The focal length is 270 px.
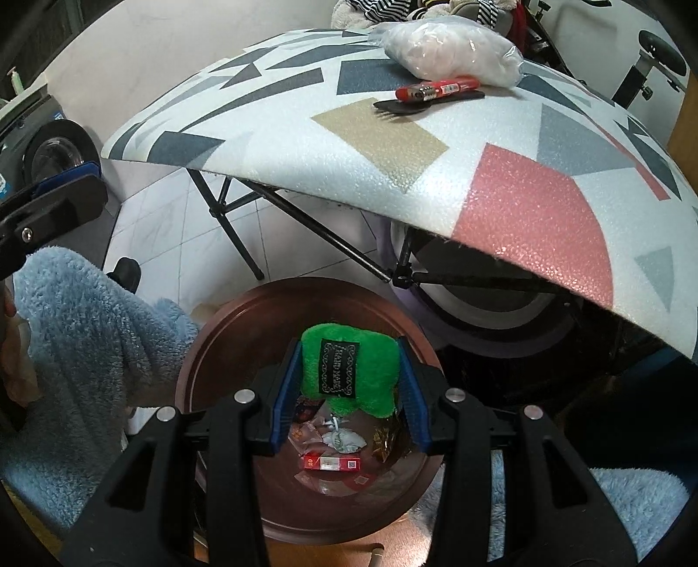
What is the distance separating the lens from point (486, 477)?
0.145 ft

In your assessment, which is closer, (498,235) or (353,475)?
(498,235)

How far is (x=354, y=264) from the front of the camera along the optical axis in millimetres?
682

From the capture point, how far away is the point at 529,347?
0.350 metres

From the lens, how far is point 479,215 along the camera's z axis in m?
0.100

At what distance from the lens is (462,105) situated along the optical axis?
14.5 centimetres

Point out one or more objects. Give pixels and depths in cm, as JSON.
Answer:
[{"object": "green sponge", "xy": [349, 371], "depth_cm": 10.4}, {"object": "brown bin", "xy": [210, 332], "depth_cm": 24.6}]

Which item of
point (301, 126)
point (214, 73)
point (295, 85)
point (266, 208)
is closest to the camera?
point (301, 126)

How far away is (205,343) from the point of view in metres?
0.244

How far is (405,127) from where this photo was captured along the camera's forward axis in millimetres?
130

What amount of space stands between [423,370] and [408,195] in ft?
0.235

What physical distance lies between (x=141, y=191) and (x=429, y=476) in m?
1.587

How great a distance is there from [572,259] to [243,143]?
0.188 m

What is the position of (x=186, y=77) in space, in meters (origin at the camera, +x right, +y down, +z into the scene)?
(-0.689, -0.852, 0.728)

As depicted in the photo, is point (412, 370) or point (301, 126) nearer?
point (412, 370)

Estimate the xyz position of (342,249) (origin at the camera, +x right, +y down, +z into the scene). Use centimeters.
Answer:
(-0.8, -3.9, 34.3)

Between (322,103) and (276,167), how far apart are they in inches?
2.82

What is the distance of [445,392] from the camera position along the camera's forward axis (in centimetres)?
7.7
